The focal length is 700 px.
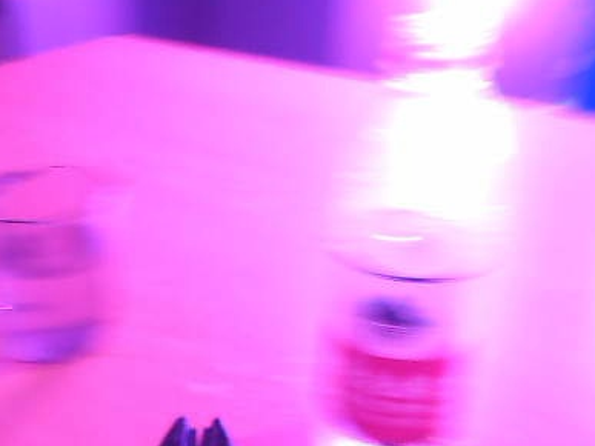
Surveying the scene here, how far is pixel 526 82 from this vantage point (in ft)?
5.327

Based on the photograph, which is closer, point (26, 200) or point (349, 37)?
point (26, 200)

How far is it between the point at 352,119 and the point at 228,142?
0.549 feet

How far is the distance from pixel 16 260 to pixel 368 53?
5.246 feet

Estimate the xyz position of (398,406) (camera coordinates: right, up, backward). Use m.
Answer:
(0.045, -0.081, -0.320)

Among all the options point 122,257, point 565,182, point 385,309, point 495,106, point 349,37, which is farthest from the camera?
point 349,37

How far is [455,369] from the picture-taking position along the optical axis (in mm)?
324

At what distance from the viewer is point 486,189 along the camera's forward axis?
2.205ft

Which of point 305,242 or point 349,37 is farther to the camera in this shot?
point 349,37

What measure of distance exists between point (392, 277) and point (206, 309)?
21.7 centimetres

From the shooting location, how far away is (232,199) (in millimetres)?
634

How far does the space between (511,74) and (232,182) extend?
116.9 cm

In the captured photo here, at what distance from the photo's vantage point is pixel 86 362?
427 mm

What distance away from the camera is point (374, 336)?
30.5 centimetres

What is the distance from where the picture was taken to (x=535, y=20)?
5.141 ft

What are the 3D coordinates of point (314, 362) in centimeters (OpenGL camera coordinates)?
(1.0, -8.5, -43.8)

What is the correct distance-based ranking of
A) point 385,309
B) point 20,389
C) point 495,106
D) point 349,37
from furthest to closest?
point 349,37 > point 495,106 > point 20,389 > point 385,309

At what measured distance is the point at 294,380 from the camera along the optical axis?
42.3cm

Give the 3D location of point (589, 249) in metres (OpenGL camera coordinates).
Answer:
(0.234, -0.021, -0.577)

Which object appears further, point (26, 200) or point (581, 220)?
point (581, 220)

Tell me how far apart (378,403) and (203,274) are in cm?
22.9

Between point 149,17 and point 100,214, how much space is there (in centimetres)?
187.2

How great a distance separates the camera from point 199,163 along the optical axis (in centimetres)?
69.9
